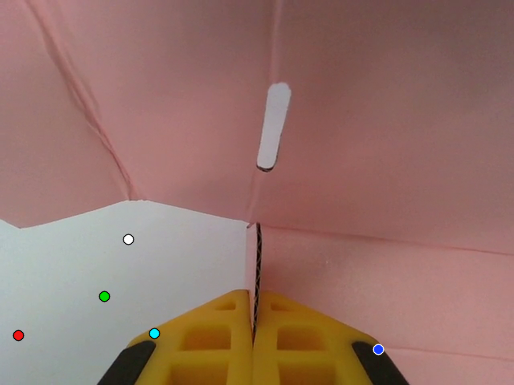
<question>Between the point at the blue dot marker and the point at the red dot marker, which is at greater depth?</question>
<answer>The point at the red dot marker.</answer>
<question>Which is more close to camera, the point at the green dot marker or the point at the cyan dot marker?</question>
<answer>The point at the cyan dot marker.</answer>
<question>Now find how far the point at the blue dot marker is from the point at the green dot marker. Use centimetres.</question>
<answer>21.6 centimetres.</answer>
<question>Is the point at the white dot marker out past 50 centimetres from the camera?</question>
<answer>Nope.</answer>
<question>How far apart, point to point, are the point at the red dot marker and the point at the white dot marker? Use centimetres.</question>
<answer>11.2 centimetres.</answer>
